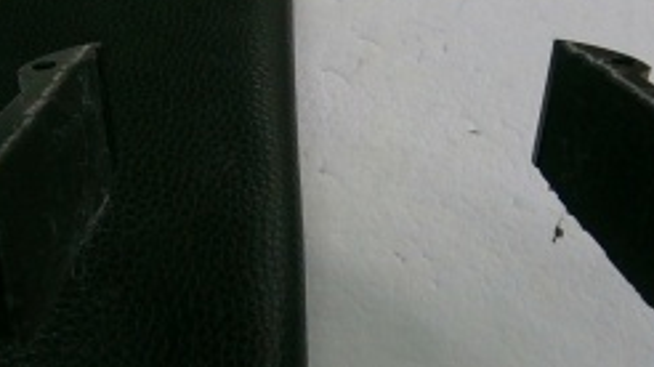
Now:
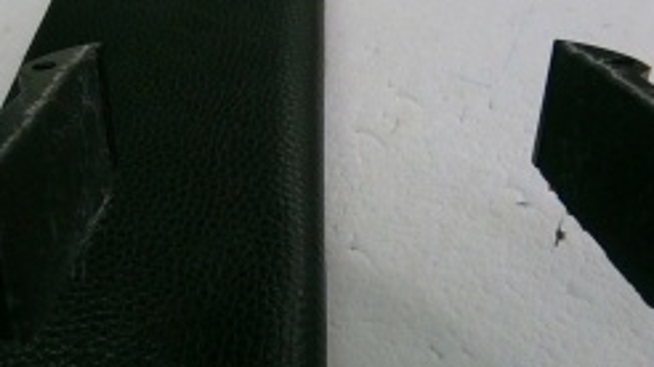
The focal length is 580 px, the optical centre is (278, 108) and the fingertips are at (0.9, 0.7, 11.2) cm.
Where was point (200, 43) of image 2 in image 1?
out of view
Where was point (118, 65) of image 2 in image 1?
[93, 3]
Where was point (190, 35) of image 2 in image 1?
out of view
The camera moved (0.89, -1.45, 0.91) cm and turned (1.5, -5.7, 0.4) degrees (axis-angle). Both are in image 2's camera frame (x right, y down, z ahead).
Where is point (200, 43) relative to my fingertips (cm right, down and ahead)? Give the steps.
Same point in image 1: out of view, so can't triangulate
Depth ~ 17.5 cm
Right of the camera = (x - centre x) * depth / focal length = (200 - 278) * 17.5 / 580 = -2.4 cm
Down from the camera = (y - centre y) * depth / focal length = (43 - 108) * 17.5 / 580 = -2.0 cm
From the fingertips = (right, down, depth) - fingertips = (-2.4, -2.0, 17.5) - (0.9, 0.7, 11.2) = (-3.3, -2.7, 6.3) cm
Between the fingers? no
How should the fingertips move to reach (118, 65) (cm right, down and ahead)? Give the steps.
Same point in image 1: (93, 3)
Lens distortion: small
With the camera's turn undone = (93, 3) rotated by (-1.5, 5.7, -0.4) degrees = (155, 22)
Disparity in y = 22 - 65 = -43 px
Pixels from centre = 22 - 108 = -86 px
Depth = (focal length * move down - pixels from centre * move ahead) / disparity = (580 * (-1.45) - (-86) * 0.91) / (-43) = (-841 - (-78.26)) / (-43) = -762.74 / (-43) = 17.7 cm
Right of the camera = (x - centre x) * depth / focal length = (118 - 278) * 17.7 / 580 = -4.9 cm
Down from the camera = (y - centre y) * depth / focal length = (65 - 108) * 17.7 / 580 = -1.3 cm
From the fingertips = (right, down, depth) - fingertips = (-4.9, -1.3, 17.7) - (0.9, 0.7, 11.2) = (-5.8, -2.0, 6.5) cm
Between the fingers? no
